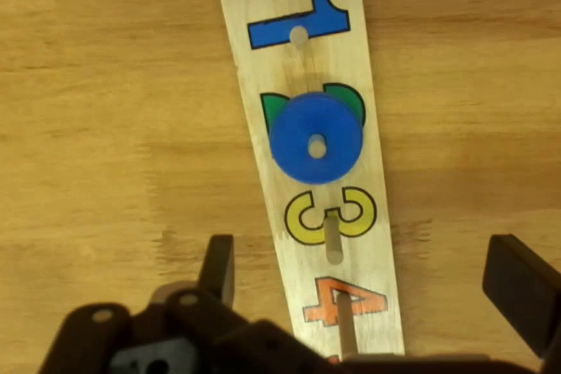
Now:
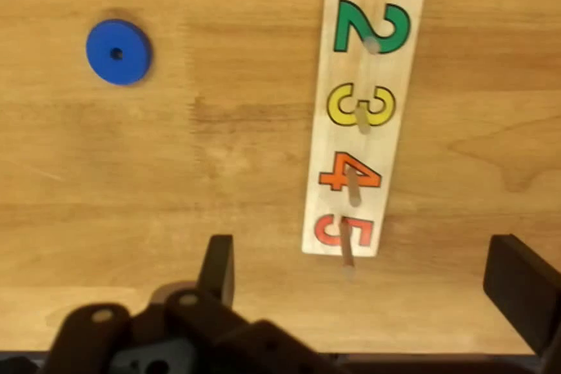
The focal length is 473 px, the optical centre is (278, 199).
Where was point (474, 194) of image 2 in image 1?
hidden
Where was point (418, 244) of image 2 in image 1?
out of view
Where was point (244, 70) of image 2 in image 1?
[223, 196]
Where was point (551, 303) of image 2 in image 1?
on the gripper
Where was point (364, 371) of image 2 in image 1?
on the gripper
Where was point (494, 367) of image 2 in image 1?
on the gripper
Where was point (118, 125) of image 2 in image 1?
[66, 269]
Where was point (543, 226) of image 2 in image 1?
out of view
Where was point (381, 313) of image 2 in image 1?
out of view
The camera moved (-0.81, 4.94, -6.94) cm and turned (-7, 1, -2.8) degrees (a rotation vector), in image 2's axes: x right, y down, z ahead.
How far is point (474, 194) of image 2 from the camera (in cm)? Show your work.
In image 1: hidden, so can't triangulate
Estimated depth: about 32.2 cm
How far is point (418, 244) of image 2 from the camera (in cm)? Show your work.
In image 1: out of view, so can't triangulate
Estimated depth: about 34.3 cm
